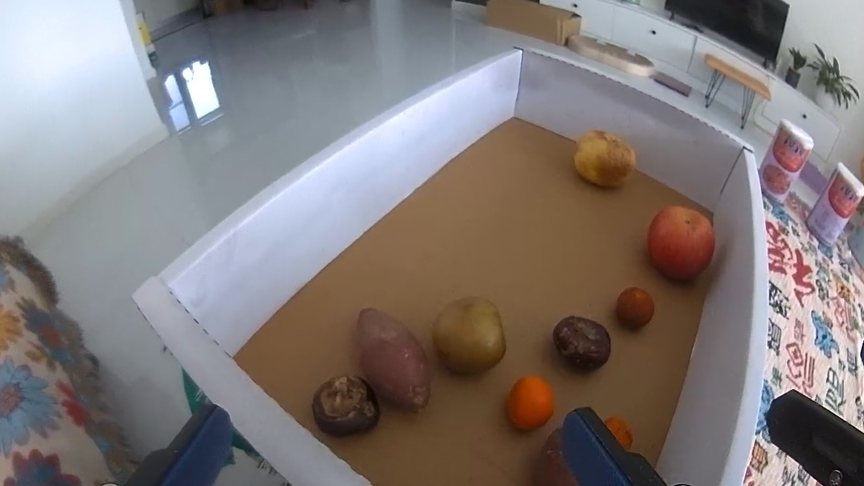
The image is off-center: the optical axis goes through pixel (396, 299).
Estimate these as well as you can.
x, y, z in cm of the sweet potato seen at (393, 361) relative to the camera (x forward, y right, z up)?
Answer:
(23.3, 0.0, -3.9)
